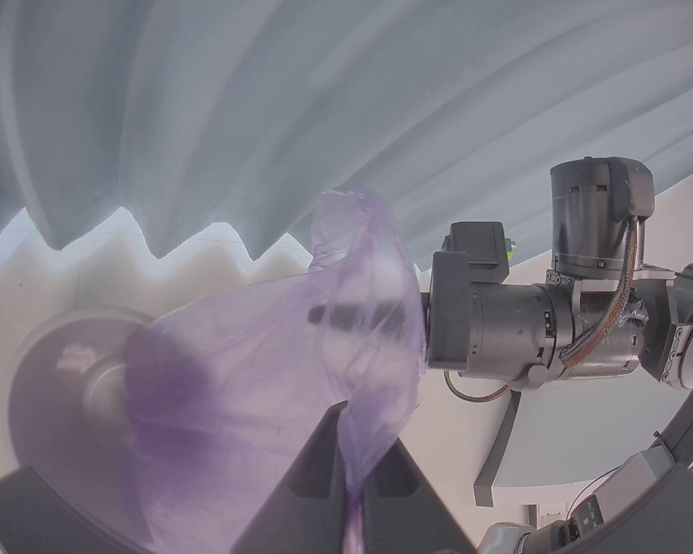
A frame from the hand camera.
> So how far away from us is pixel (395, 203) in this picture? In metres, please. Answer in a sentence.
Measured from the camera, pixel (395, 203) is 0.495 m away.
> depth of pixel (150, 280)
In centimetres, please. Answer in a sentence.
Pixel (150, 280) appears at a camera distance of 41.3 cm.
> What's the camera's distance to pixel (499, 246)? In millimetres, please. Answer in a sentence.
Seen from the camera, pixel (499, 246) lies at a depth of 132 mm.
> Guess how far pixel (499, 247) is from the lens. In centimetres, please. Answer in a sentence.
Pixel (499, 247) is at a depth of 13.2 cm.
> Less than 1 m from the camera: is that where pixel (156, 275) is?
Yes
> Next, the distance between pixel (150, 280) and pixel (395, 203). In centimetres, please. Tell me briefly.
Straight-line distance, pixel (150, 280) to pixel (395, 203): 55.5 cm.
